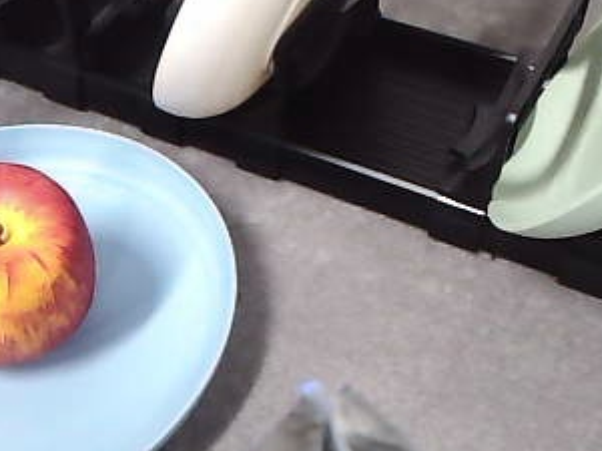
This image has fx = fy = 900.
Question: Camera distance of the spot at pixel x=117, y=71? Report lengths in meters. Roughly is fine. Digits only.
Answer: 0.47

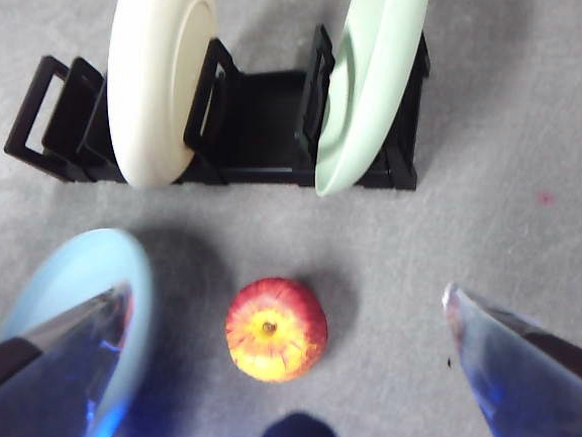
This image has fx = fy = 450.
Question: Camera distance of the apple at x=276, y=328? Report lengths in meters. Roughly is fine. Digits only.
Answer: 0.31

